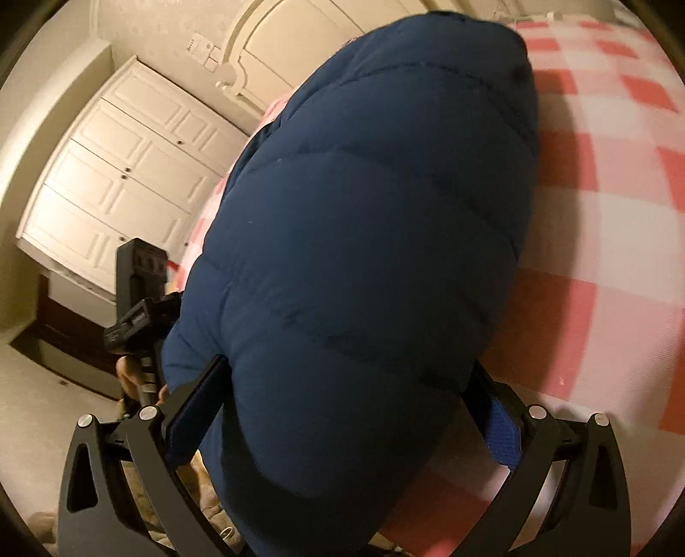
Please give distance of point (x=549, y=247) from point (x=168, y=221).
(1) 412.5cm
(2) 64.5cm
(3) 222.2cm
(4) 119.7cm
(3) 222.2cm
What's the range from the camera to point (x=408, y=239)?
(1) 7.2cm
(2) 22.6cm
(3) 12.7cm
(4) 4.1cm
(1) 7.2cm
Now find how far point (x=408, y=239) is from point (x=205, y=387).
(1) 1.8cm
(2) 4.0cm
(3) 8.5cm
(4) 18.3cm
(3) 8.5cm
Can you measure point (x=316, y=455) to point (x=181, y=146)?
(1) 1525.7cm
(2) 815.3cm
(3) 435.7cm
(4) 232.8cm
(4) 232.8cm
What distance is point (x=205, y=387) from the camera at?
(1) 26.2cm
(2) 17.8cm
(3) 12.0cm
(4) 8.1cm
(4) 8.1cm
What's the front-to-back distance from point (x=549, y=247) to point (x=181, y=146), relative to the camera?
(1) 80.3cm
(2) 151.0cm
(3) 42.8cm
(2) 151.0cm
